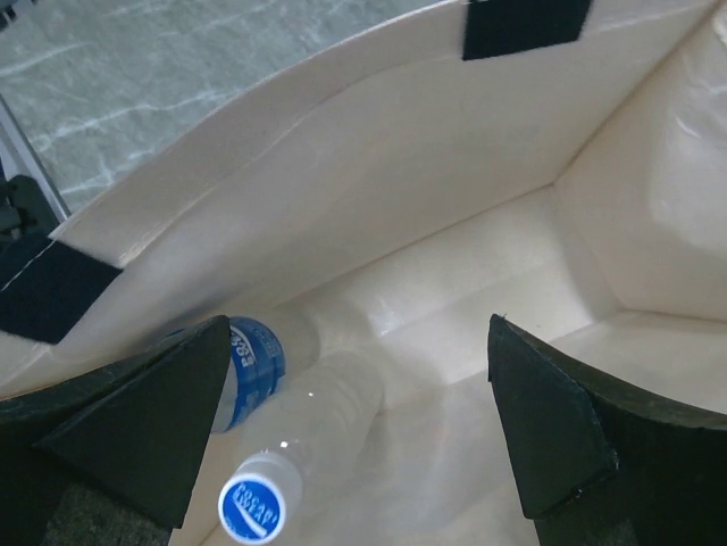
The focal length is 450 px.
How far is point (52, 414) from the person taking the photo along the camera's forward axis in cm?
7.0

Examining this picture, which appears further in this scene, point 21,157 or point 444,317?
point 21,157

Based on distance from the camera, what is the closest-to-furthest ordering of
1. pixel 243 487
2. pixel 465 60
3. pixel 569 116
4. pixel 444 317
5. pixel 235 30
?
1. pixel 465 60
2. pixel 243 487
3. pixel 569 116
4. pixel 444 317
5. pixel 235 30

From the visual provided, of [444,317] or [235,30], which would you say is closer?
[444,317]

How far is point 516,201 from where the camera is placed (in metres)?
0.37

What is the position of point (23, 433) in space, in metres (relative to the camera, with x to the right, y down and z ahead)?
(-0.050, 0.023, 0.063)

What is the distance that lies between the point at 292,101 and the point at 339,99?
0.057 feet

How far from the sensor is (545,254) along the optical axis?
14.34 inches

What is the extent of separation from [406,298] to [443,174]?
0.13 meters

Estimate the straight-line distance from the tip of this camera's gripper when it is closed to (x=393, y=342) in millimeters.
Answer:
234

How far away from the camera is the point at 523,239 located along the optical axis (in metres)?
0.37

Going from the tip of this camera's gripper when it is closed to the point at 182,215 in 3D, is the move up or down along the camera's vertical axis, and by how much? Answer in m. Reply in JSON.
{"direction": "up", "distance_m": 0.039}

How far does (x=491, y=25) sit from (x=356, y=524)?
0.25m

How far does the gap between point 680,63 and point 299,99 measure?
14.3 centimetres

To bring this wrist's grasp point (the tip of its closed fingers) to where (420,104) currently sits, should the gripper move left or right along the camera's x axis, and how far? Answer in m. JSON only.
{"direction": "right", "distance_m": 0.025}

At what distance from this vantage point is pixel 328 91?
151 mm

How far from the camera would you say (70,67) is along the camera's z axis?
43.0cm

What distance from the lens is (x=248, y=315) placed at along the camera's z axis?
35.2cm

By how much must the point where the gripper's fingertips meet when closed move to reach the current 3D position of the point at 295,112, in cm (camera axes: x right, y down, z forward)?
(-2.1, -7.3, 0.6)

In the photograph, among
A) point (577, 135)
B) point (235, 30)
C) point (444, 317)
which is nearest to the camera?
point (577, 135)

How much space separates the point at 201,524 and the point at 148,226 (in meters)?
0.19

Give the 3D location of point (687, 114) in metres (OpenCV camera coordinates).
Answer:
(0.122, -0.060, 0.171)

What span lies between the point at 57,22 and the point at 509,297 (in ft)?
1.65

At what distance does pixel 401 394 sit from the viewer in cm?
37.5

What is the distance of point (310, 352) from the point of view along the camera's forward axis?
14.77 inches

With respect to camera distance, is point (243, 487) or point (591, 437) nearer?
point (591, 437)

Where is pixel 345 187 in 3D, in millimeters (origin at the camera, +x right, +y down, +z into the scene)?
(-13, -42, 228)
